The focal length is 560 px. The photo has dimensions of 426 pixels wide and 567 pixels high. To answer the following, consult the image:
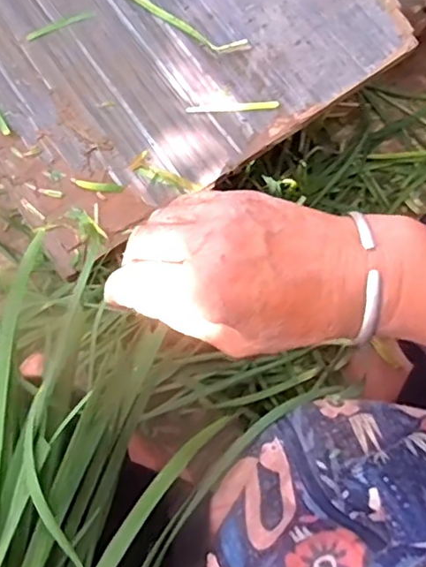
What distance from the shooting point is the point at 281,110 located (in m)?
0.50

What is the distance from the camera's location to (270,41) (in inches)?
20.15

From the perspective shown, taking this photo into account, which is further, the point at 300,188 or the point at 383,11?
the point at 300,188

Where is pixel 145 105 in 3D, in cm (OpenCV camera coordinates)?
(-6.2, -16.6, 49.6)

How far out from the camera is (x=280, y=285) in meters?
0.26

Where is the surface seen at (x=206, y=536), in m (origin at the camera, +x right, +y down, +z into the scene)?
(-0.007, 0.158, 0.397)

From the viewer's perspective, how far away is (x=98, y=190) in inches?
18.92

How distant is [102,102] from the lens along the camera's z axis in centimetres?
49.4

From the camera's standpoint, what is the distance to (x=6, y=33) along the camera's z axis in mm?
499

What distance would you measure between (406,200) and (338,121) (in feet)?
0.48

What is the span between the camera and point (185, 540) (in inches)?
15.75

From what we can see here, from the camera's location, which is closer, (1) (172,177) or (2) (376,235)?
(2) (376,235)

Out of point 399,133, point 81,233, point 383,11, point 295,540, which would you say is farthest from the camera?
point 399,133

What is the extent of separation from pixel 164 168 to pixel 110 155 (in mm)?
50

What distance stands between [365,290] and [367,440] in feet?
0.54

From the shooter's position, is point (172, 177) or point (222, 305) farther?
point (172, 177)

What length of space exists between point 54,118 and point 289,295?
0.33 meters

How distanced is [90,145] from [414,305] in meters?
0.32

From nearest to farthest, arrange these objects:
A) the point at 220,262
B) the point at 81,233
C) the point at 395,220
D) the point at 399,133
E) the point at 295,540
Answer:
the point at 220,262, the point at 395,220, the point at 295,540, the point at 81,233, the point at 399,133

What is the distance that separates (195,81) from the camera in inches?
19.78

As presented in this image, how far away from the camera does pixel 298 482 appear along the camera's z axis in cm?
39.7

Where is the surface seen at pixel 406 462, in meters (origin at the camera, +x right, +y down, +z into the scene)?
(0.109, 0.098, 0.359)

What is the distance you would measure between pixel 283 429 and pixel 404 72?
619 mm
